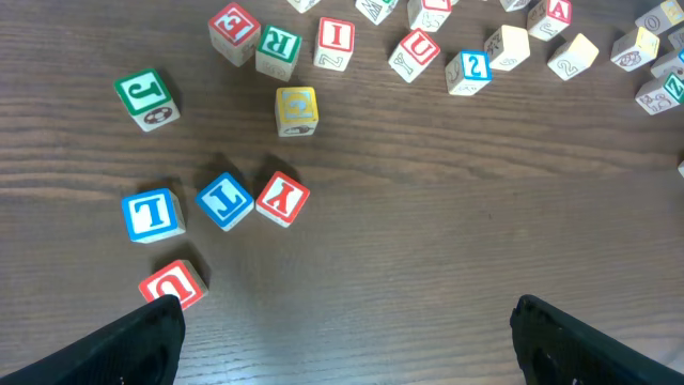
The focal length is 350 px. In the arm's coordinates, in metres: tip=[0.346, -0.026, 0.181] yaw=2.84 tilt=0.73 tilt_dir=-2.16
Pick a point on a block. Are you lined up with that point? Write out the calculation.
Block: pixel (141, 89)
Spot straight below the gripper: (283, 289)
Offset right in the image ≈ -0.111 m
Offset up in the image ≈ 0.139 m
Image right, in the arm's axes = (cos(yaw), sin(yaw)) = (cos(2.84), sin(2.84)) = (-0.955, 0.297)
Image up, in the arm's axes = (-sin(yaw), cos(yaw)) = (-0.297, -0.955)
Move = offset right * image right + offset up * image up = -0.111 * (-0.955, 0.297) + 0.139 * (-0.297, -0.955) = (0.065, -0.166) m
Goal = tip + move = (0.346, -0.026) + (0.065, -0.166) = (0.411, -0.192) m
Length of the move = sqrt(0.065^2 + (-0.166)^2) = 0.178 m
Lined up (within 0.02 m)? 0.178 >= 0.02, so no
